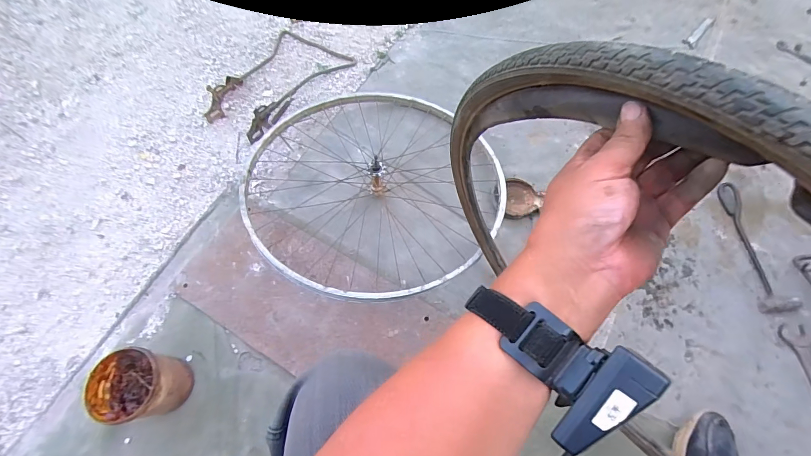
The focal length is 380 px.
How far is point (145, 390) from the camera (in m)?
0.65
